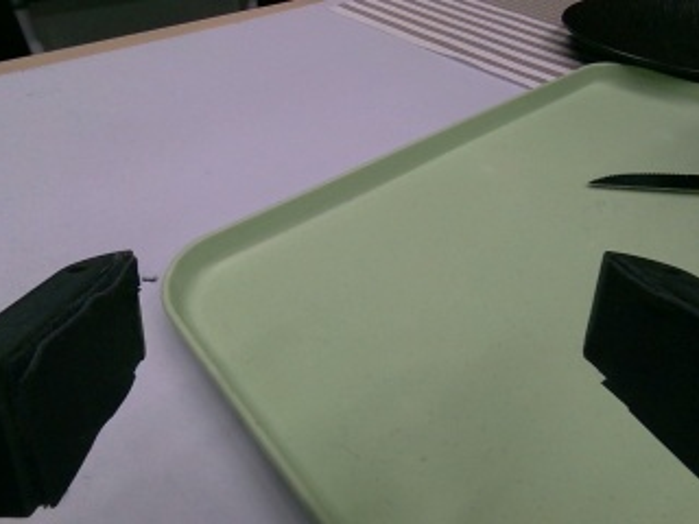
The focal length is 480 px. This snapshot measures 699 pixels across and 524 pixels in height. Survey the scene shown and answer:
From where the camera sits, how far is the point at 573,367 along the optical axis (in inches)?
7.08

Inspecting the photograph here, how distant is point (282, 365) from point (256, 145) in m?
0.165

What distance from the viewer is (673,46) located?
0.418m

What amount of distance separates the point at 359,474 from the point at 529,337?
0.287ft

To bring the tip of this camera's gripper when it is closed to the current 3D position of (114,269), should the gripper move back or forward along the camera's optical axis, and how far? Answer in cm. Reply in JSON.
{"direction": "back", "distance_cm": 2.8}

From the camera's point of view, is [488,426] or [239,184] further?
[239,184]

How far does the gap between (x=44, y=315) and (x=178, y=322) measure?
114mm

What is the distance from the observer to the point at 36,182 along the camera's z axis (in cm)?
26.2

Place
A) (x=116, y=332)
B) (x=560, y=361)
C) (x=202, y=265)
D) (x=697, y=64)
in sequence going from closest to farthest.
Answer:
(x=116, y=332) < (x=560, y=361) < (x=202, y=265) < (x=697, y=64)

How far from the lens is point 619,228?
23.8 centimetres

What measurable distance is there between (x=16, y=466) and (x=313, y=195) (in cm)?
18.8

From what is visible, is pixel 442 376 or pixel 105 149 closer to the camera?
pixel 442 376

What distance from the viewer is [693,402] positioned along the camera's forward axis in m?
0.073

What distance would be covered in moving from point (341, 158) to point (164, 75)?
185mm

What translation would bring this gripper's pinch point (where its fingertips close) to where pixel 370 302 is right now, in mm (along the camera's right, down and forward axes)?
(3, 15, 89)

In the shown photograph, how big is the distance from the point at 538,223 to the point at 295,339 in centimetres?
13.6

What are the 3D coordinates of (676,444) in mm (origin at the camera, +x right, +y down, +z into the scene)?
(52, 29, 77)

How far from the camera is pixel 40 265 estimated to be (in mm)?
216

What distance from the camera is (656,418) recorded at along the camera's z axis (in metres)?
0.080

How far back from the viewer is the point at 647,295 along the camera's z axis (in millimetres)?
78

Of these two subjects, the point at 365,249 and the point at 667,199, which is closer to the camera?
the point at 365,249

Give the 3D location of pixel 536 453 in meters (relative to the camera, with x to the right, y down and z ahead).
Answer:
(0.061, 0.062, 0.156)

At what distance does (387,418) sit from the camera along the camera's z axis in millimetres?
164

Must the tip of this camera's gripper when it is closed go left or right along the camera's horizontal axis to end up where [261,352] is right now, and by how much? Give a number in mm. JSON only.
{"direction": "left", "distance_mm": 40}

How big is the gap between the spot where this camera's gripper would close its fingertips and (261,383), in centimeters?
8.3

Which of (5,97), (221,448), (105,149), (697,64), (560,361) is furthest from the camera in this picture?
(697,64)

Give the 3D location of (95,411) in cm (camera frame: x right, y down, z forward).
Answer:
(-4.2, 2.5, 7.6)
